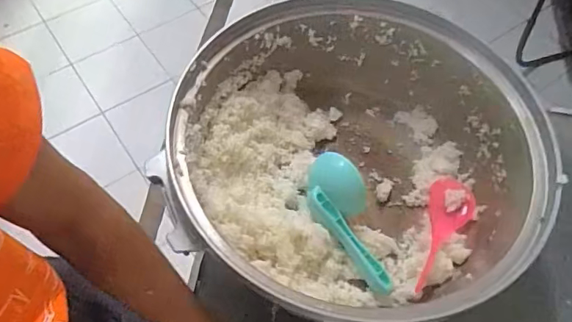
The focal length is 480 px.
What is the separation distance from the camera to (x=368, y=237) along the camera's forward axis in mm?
697

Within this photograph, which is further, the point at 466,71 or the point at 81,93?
the point at 81,93

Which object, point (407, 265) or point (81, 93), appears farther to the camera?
point (81, 93)

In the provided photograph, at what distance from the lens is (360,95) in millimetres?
834

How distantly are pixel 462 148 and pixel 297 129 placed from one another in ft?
0.874

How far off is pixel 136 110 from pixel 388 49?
131.1 cm

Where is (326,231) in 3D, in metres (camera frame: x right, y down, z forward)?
(0.055, 0.096, 0.664)

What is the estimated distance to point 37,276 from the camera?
360 millimetres

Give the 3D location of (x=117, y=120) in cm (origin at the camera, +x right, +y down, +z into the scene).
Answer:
(-65.5, -15.7, 183.8)

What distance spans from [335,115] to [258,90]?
15.0 cm

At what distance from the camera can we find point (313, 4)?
0.709 metres

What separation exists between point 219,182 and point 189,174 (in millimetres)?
110

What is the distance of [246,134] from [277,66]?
0.135 m

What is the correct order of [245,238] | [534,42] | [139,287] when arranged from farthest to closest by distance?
[534,42], [245,238], [139,287]

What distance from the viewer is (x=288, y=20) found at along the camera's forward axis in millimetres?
706

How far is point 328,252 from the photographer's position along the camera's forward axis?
66.6 cm

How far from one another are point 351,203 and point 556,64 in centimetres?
182.6

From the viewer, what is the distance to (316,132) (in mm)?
783

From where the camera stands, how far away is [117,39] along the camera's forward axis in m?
2.079

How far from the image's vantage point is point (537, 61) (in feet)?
6.953

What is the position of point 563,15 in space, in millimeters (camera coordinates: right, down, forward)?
(1149, -602, 1976)

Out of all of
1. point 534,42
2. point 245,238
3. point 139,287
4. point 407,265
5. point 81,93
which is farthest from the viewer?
point 534,42

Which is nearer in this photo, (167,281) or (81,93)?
(167,281)
